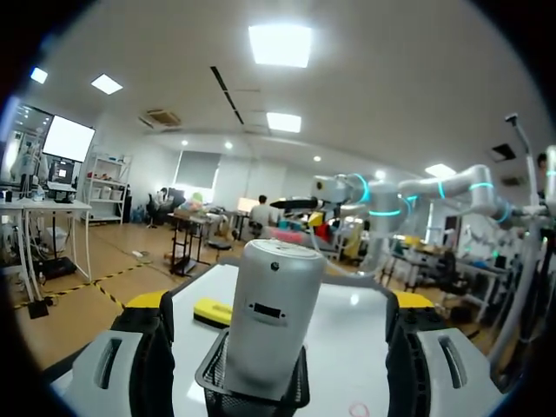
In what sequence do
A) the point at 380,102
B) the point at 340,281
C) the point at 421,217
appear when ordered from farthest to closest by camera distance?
the point at 421,217
the point at 380,102
the point at 340,281

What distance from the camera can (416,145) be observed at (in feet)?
8.322

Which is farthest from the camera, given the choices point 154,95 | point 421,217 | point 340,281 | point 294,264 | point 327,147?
point 421,217

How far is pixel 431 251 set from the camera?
3.058m

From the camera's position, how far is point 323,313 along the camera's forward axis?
0.395 meters

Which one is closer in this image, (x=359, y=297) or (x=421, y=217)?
(x=359, y=297)

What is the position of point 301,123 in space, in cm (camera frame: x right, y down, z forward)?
(34.0, -164.9, 304.4)

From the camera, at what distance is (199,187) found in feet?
15.848

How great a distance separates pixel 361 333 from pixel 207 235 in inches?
140.48

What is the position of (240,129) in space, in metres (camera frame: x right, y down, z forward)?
(-0.918, -1.874, 3.649)

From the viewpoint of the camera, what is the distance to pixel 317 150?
3935mm

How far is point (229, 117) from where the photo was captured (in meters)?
3.142

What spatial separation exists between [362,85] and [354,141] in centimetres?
162.7

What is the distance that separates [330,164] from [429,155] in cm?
259.6

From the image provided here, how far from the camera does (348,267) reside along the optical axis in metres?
3.914

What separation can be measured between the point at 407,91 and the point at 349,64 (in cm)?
77.5

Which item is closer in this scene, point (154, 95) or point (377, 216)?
point (377, 216)

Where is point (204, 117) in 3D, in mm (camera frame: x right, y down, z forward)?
(-1597, -1997, 3171)

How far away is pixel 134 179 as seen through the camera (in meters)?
3.731

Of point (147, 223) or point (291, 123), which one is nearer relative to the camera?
point (291, 123)

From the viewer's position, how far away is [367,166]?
413.7cm

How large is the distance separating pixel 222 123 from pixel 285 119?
56.25 inches

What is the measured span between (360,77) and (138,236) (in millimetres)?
4473
